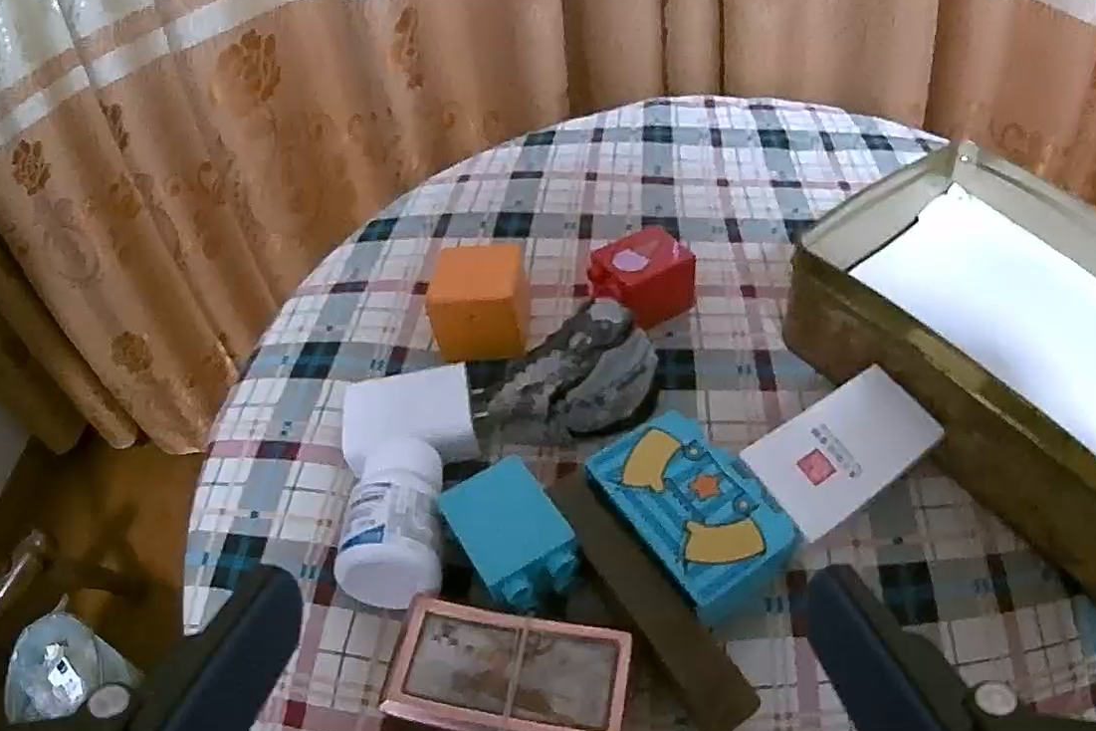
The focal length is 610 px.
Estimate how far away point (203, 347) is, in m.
0.89
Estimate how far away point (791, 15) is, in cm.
39.8
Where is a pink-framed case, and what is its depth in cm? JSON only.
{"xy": [507, 678], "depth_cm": 16.3}
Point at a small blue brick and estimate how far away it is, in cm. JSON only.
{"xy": [510, 536], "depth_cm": 18.5}
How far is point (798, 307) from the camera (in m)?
0.25
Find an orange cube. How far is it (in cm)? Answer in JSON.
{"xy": [477, 302], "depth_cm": 25.3}
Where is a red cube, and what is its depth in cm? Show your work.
Location: (644, 272)
Edge pixels: (602, 298), (695, 256)
Size in the image = √((695 − 602)² + (298 − 256)²) = 102 px
Real size ≈ 4.7 cm
Distance from the camera = focal length × real size ÷ size in the image = 610 × 4.7 ÷ 102 = 28.1 cm
